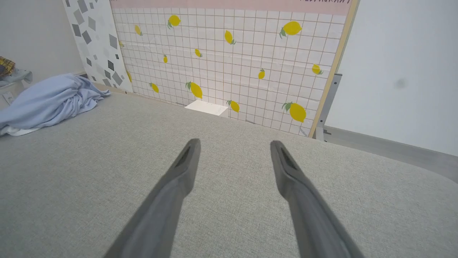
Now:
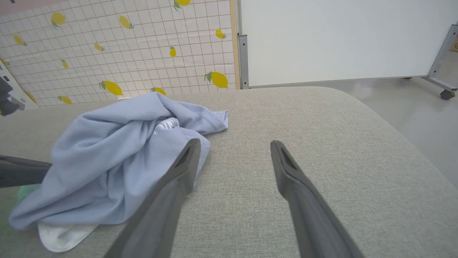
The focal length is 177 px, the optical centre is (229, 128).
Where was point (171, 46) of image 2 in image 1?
[262, 69]
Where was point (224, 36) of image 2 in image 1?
[321, 72]
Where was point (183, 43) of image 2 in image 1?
[275, 69]
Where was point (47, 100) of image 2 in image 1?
[140, 83]
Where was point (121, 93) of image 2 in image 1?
[200, 96]
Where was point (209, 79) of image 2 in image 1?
[287, 109]
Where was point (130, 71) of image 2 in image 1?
[215, 80]
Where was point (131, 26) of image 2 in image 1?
[233, 42]
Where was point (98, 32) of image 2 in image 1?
[202, 40]
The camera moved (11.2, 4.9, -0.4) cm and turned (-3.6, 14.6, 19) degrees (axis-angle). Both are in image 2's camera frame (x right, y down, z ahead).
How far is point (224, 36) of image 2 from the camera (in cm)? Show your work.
In image 1: (321, 72)
Lens distortion: small
With the camera's turn undone = (321, 72) rotated by (3.6, -14.6, -19) degrees = (249, 46)
Disparity in x = 249 - 224 = 25 px
Pixels from centre = 249 - 229 = 20 px
Depth = (focal length · move right - pixels from centre · move ahead) / disparity = (177 · 11.2 - 20 · (-0.4)) / 25 = (1982.4 - (-8)) / 25 = 1990.4 / 25 = 79.6 cm
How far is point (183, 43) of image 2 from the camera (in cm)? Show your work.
In image 1: (275, 69)
Lens distortion: small
With the camera's turn undone = (275, 69) rotated by (3.6, -14.6, -19) degrees = (207, 53)
Disparity in x = 207 - 183 = 24 px
Pixels from centre = 207 - 229 = -22 px
Depth = (focal length · move right - pixels from centre · move ahead) / disparity = (177 · 11.2 - (-22) · (-0.4)) / 24 = (1982.4 - 8.8) / 24 = 1973.6 / 24 = 82.2 cm
